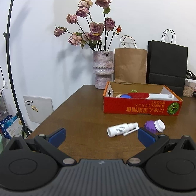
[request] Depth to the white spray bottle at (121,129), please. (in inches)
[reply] about 11.9 inches
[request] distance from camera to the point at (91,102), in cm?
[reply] about 53.0 centimetres
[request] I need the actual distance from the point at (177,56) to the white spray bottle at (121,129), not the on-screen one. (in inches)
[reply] about 22.3 inches
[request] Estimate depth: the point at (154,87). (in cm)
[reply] about 57.5 centimetres
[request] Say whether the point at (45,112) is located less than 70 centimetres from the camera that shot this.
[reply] nope
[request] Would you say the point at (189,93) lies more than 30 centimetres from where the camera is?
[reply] yep
